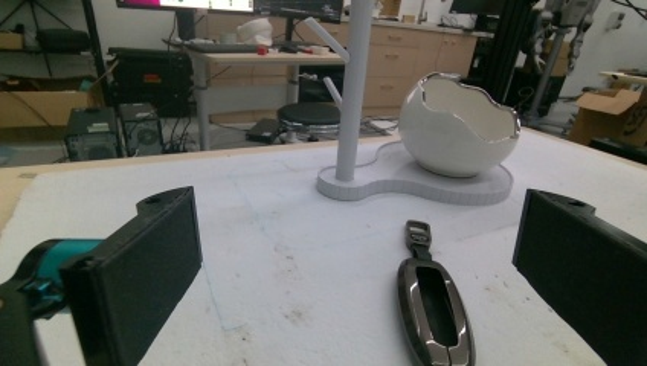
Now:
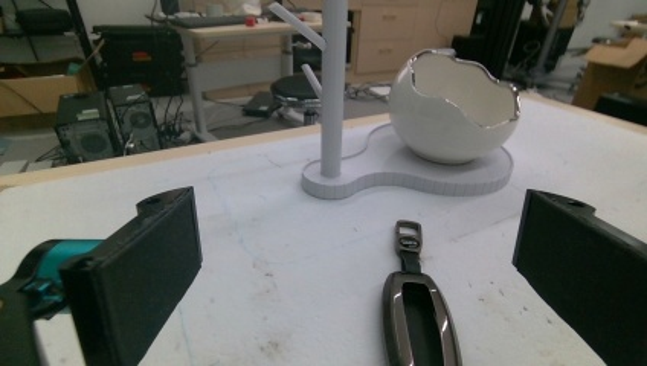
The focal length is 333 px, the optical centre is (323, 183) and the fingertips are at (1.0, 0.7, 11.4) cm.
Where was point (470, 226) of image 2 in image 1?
[475, 230]
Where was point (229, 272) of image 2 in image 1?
[252, 253]
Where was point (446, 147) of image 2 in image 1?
[452, 159]
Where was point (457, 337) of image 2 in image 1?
[467, 316]
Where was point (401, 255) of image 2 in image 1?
[413, 247]
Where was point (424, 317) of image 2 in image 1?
[435, 299]
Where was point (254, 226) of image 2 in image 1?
[273, 217]
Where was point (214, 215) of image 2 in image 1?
[236, 207]
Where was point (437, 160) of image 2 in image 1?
[443, 173]
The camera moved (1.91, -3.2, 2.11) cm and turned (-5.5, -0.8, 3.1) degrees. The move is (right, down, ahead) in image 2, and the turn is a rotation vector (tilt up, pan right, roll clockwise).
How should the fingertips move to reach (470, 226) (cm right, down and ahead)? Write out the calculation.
Match in image 1: (475, 230)
Lens distortion: small
Corrected for the turn = (475, 230) rotated by (5.5, 0.8, -3.1) degrees = (481, 190)
Parallax in y = 190 - 226 = -36 px
Pixels from centre = 190 - 183 = 7 px
Depth = (focal length * move down - pixels from centre * move ahead) / parallax = (333 * (-3.2) - 7 * 2.11) / (-36) = (-1065.6 - 14.77) / (-36) = -1080.37 / (-36) = 30.0 cm
Right of the camera = (x - centre x) * depth / focal length = (470 - 323) * 30.0 / 333 = 13.2 cm
Down from the camera = (y - centre y) * depth / focal length = (226 - 183) * 30.0 / 333 = 3.9 cm
From the fingertips = (right, down, depth) - fingertips = (13.2, 3.9, 30.0) - (1.0, 0.7, 11.4) = (12.2, 3.2, 18.6) cm
Between the fingers? no
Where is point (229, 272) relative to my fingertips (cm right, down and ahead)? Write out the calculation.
Match in image 1: (252, 253)
Lens distortion: small
Corrected for the turn = (252, 253) rotated by (5.5, 0.8, -3.1) degrees = (261, 224)
Parallax in y = 224 - 272 = -48 px
Pixels from centre = 224 - 183 = 41 px
Depth = (focal length * move down - pixels from centre * move ahead) / parallax = (333 * (-3.2) - 41 * 2.11) / (-48) = (-1065.6 - 86.51) / (-48) = -1152.11 / (-48) = 24.0 cm
Right of the camera = (x - centre x) * depth / focal length = (229 - 323) * 24.0 / 333 = -6.8 cm
Down from the camera = (y - centre y) * depth / focal length = (272 - 183) * 24.0 / 333 = 6.4 cm
From the fingertips = (right, down, depth) - fingertips = (-6.8, 6.4, 24.0) - (1.0, 0.7, 11.4) = (-7.8, 5.7, 12.6) cm
Between the fingers? no
